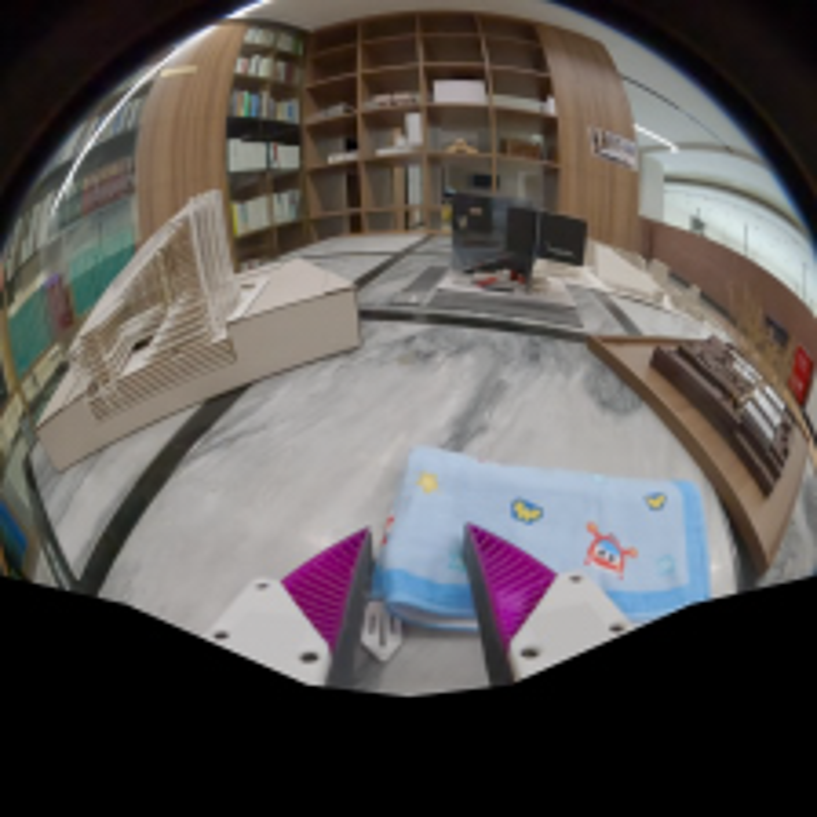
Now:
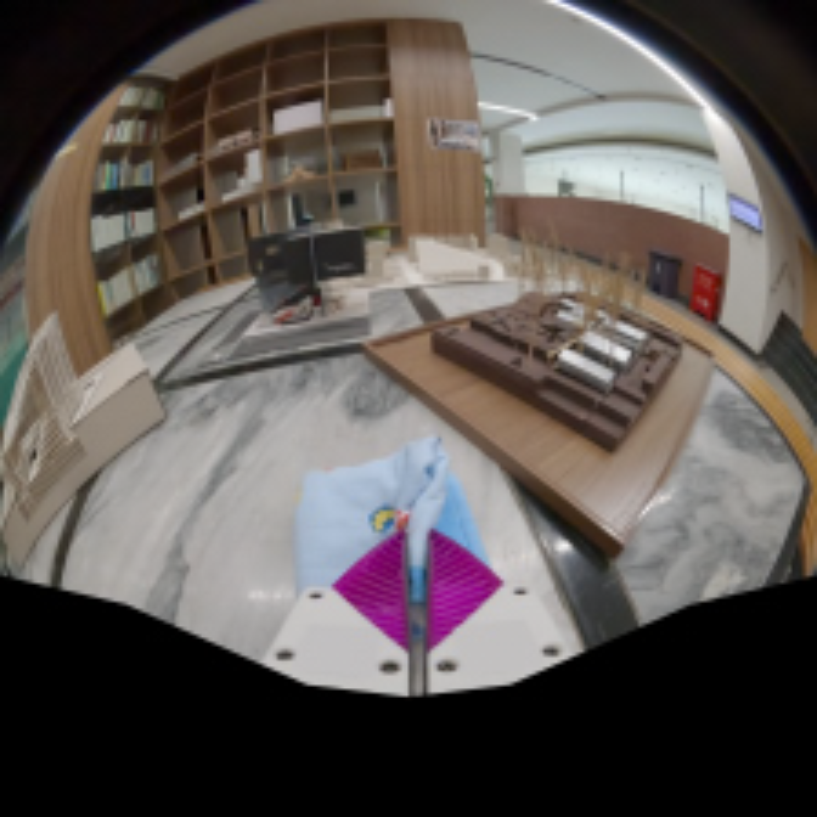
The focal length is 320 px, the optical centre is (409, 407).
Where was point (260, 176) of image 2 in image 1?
[421, 140]
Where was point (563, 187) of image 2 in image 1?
[695, 225]
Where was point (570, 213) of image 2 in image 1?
[703, 254]
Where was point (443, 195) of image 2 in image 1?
[600, 204]
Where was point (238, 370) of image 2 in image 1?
[443, 321]
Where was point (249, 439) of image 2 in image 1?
[494, 399]
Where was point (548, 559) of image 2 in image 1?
[734, 569]
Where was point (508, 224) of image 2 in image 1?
[646, 247]
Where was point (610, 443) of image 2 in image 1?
[768, 490]
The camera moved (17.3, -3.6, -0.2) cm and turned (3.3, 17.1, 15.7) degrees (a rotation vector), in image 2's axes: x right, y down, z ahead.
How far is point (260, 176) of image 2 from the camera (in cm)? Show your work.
Same point in image 1: (421, 140)
Lens distortion: too large to triangulate
Depth ≈ 180.0 cm
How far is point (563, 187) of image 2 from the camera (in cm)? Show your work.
Same point in image 1: (695, 225)
Lens distortion: too large to triangulate
Depth ≈ 457.0 cm
